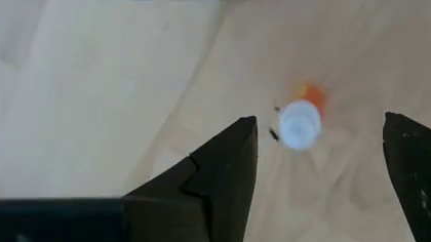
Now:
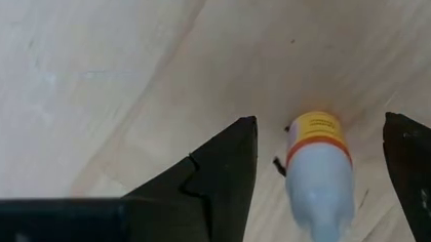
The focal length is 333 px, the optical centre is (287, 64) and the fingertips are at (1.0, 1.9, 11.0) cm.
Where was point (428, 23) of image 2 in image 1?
[363, 26]
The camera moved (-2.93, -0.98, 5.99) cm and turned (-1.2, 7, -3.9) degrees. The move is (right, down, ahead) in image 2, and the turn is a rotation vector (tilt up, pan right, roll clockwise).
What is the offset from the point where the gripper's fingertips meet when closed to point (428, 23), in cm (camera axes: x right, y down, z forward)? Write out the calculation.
In image 1: (363, 26)
Lens distortion: small
Corrected for the turn = (363, 26) rotated by (1.2, -7, 3.9) degrees = (324, 24)
Parallax in x = 324 - 428 = -104 px
Pixels from centre = 324 - 287 = 37 px
Depth = (focal length * move right - pixels from centre * move ahead) / parallax = (333 * (-2.93) - 37 * 5.99) / (-104) = (-975.69 - 221.63) / (-104) = -1197.32 / (-104) = 11.5 cm
Right of the camera = (x - centre x) * depth / focal length = (428 - 287) * 11.5 / 333 = 4.9 cm
Down from the camera = (y - centre y) * depth / focal length = (23 - 64) * 11.5 / 333 = -1.4 cm
From the fingertips = (right, down, depth) - fingertips = (4.9, -1.4, 11.5) - (1.0, 1.9, 11.0) = (3.9, -3.3, 0.5) cm
Is that point where the fingertips would close? no
